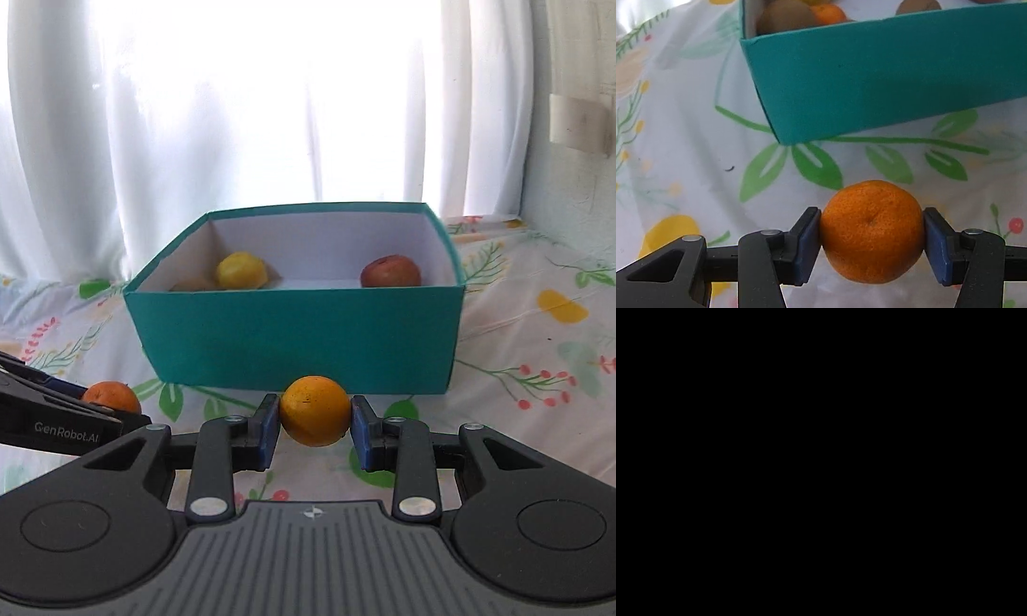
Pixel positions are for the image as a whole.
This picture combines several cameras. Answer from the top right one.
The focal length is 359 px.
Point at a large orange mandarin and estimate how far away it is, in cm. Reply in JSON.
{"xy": [871, 231], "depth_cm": 12.2}
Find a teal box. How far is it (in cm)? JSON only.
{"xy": [917, 62], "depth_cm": 22.3}
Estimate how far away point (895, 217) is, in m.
0.126
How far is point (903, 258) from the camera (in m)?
0.123
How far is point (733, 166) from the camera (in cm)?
26.0
